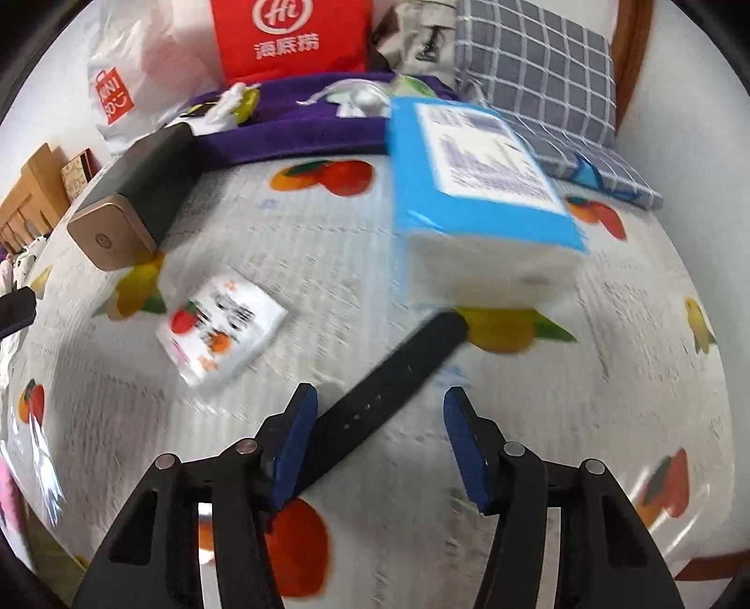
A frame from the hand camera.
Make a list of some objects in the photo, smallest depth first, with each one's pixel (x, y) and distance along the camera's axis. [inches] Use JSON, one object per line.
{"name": "blue and white box", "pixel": [478, 222], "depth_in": 4.0}
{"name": "black strap", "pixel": [348, 422], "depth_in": 4.6}
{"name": "small white packet", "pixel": [230, 319], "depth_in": 5.3}
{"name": "purple fabric tray", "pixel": [279, 127], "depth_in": 7.6}

